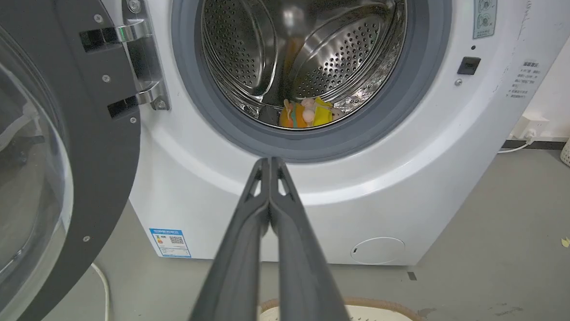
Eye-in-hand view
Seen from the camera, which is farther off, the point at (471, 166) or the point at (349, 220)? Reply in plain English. Ranking the point at (471, 166) and the point at (349, 220) by depth, the farther comes out as the point at (349, 220).
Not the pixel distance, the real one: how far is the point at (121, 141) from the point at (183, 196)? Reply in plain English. The 3D distance between the point at (121, 141) and the point at (183, 196) comes to 171 millimeters.
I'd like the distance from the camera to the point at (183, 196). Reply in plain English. The camera depth at the point at (183, 196) is 419 millimeters.
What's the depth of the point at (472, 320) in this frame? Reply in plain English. The camera is separated from the point at (472, 320) by 510 millimeters.
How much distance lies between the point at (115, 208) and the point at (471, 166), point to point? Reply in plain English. The actual distance between the point at (115, 208) and the point at (471, 166) is close to 523 millimeters.
